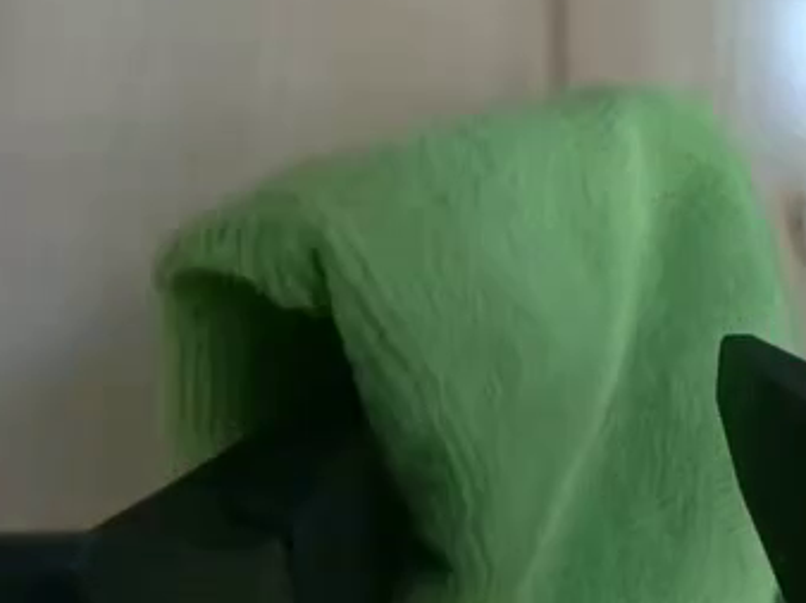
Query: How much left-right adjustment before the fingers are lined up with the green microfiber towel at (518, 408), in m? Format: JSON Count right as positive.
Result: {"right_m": -0.010}
